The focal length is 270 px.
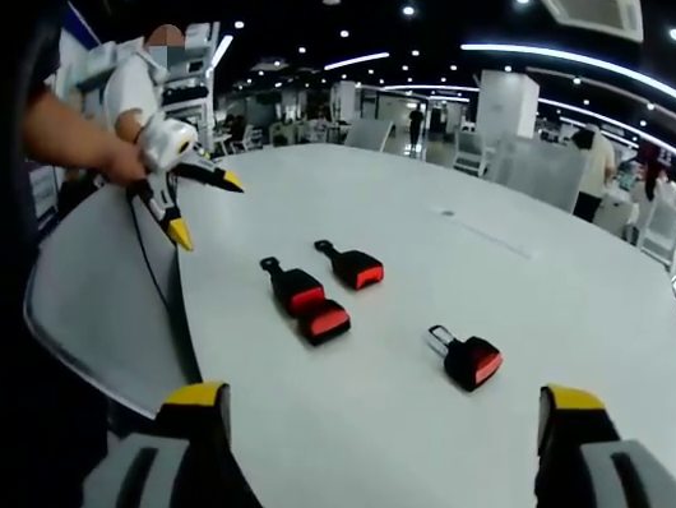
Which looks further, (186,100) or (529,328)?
(186,100)

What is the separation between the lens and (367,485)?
14.8 cm

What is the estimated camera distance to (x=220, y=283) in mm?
380

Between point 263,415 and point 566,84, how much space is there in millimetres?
6608

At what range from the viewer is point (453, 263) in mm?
428

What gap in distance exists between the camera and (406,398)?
21.8cm

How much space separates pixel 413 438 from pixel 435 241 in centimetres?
39.0

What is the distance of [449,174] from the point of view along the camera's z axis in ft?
3.643

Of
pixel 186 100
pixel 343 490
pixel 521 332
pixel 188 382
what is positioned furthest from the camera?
pixel 186 100

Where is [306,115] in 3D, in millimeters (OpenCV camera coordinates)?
(-882, -3512, 6218)

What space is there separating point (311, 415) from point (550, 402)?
7.70 inches

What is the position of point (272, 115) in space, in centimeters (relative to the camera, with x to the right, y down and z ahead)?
(-171.4, -342.4, 596.1)

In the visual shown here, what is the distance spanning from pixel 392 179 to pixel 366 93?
651.6 centimetres

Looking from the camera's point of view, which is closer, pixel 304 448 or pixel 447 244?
pixel 304 448

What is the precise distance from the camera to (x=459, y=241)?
1.651ft

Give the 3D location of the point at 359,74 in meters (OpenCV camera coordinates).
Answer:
(0.398, -4.862, 6.139)

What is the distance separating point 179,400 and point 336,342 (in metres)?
0.215

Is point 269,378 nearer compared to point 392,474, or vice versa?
point 392,474

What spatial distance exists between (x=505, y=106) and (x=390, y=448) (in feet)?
18.392

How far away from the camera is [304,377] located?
0.244 meters

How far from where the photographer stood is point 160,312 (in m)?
0.311

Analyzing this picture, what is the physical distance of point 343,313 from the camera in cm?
28.5

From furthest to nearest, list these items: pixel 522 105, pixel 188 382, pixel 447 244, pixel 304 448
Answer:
pixel 522 105 → pixel 447 244 → pixel 188 382 → pixel 304 448
